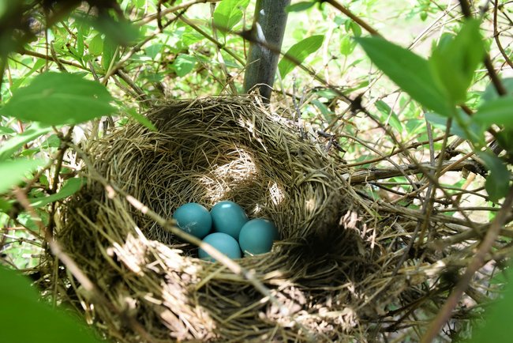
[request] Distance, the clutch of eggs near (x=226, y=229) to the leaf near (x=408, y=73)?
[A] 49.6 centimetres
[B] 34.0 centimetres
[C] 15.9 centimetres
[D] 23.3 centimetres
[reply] D
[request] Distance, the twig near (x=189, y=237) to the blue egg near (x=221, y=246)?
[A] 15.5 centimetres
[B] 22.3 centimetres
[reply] A
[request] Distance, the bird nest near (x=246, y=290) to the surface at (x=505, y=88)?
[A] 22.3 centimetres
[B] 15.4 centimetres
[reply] B
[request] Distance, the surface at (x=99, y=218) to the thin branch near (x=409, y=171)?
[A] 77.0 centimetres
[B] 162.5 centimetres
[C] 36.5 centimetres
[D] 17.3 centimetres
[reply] D
